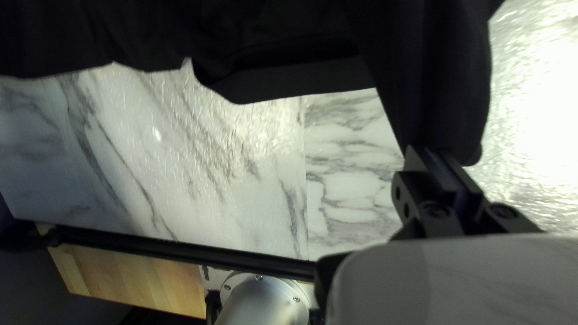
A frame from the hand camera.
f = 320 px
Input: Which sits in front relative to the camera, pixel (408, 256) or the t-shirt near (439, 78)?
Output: pixel (408, 256)
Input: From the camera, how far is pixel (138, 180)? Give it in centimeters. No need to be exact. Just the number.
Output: 41
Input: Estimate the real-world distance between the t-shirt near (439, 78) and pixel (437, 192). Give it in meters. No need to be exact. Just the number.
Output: 0.06
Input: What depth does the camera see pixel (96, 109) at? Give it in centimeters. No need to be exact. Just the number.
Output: 37
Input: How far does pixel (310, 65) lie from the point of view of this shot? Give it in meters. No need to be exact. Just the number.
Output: 0.27
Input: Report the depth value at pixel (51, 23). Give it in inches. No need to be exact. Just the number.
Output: 13
